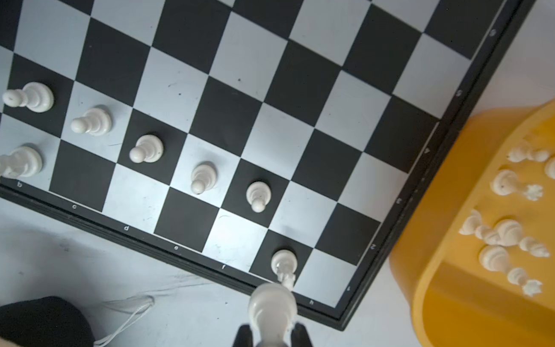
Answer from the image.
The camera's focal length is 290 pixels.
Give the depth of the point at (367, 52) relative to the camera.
Approximately 174 mm
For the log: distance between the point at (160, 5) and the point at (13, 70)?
Approximately 95 mm
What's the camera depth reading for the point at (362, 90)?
Approximately 179 mm
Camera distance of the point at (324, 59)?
Approximately 173 mm
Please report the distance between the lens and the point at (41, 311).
Approximately 188 mm
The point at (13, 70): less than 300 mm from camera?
Yes
